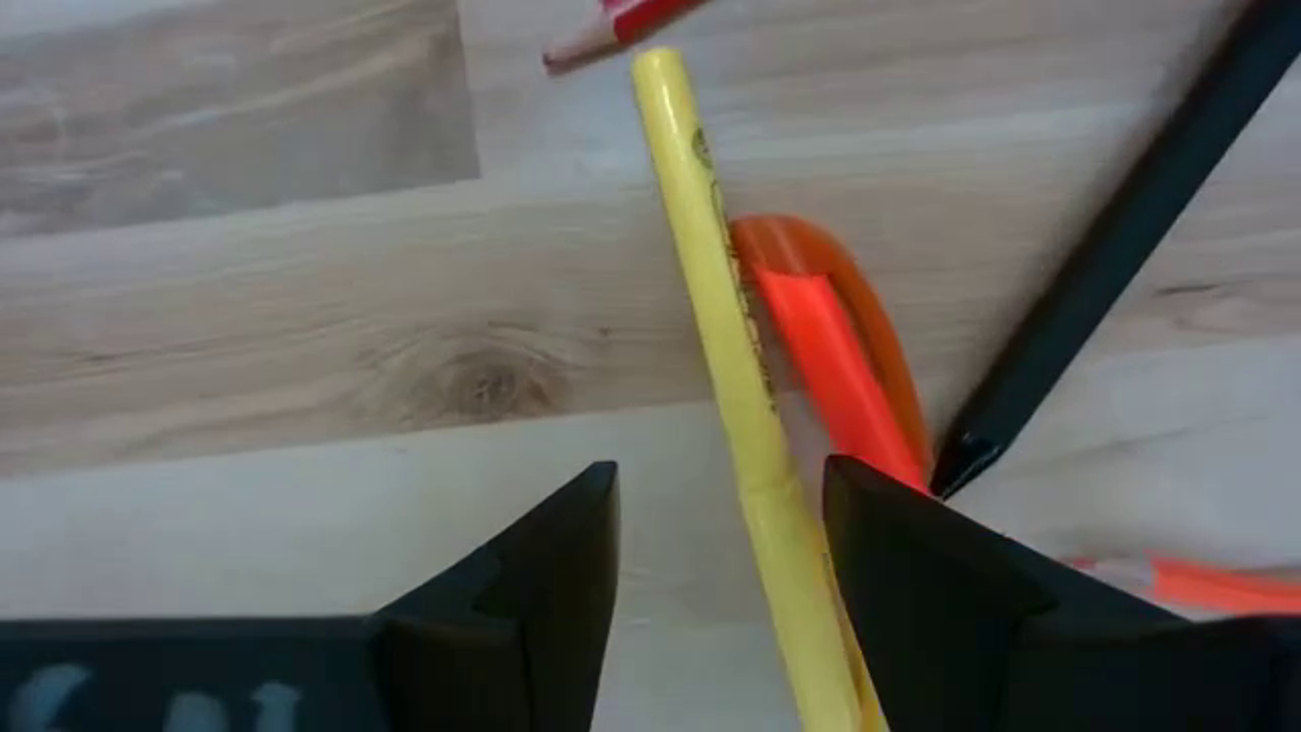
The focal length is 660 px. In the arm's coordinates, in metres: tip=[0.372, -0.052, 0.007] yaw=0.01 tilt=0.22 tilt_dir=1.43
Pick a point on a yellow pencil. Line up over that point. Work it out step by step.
Yellow pencil: at (730, 367)
Where the gripper would land: (710, 467)
Offset right in the image ≈ 0.002 m
Offset up in the image ≈ 0.020 m
Image right, in the arm's axes = (cos(yaw), sin(yaw)) = (cos(0.01), sin(0.01)) = (1.000, 0.010)
Image up, in the arm's axes = (-sin(yaw), cos(yaw)) = (-0.010, 1.000)
Move = offset right * image right + offset up * image up = 0.002 * (1.000, 0.010) + 0.020 * (-0.010, 1.000) = (0.002, 0.020) m
Target = tip + move = (0.372, -0.052) + (0.002, 0.020) = (0.374, -0.032) m
Length of the move = sqrt(0.002^2 + 0.020^2) = 0.02010 m
Lined up before the move (within 0.02 m)? 0.02010 >= 0.02, so no
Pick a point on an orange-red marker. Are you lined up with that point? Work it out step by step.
Orange-red marker: at (824, 354)
Where the gripper would land: (710, 467)
Offset right in the image ≈ 0.018 m
Offset up in the image ≈ 0.022 m
Image right, in the arm's axes = (cos(yaw), sin(yaw)) = (cos(0.01), sin(0.01)) = (1.000, 0.010)
Image up, in the arm's axes = (-sin(yaw), cos(yaw)) = (-0.010, 1.000)
Move = offset right * image right + offset up * image up = 0.018 * (1.000, 0.010) + 0.022 * (-0.010, 1.000) = (0.018, 0.022) m
Target = tip + move = (0.372, -0.052) + (0.018, 0.022) = (0.390, -0.030) m
Length of the move = sqrt(0.018^2 + 0.022^2) = 0.028 m
Lined up (within 0.02 m)? 0.028 >= 0.02, so no
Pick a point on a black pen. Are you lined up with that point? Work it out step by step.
Black pen: at (1108, 275)
Where the gripper would land: (710, 467)
Offset right in the image ≈ 0.068 m
Offset up in the image ≈ 0.035 m
Image right, in the arm's axes = (cos(yaw), sin(yaw)) = (cos(0.01), sin(0.01)) = (1.000, 0.010)
Image up, in the arm's axes = (-sin(yaw), cos(yaw)) = (-0.010, 1.000)
Move = offset right * image right + offset up * image up = 0.068 * (1.000, 0.010) + 0.035 * (-0.010, 1.000) = (0.068, 0.036) m
Target = tip + move = (0.372, -0.052) + (0.068, 0.036) = (0.440, -0.016) m
Length of the move = sqrt(0.068^2 + 0.036^2) = 0.077 m
Lined up (within 0.02 m)? 0.077 >= 0.02, so no
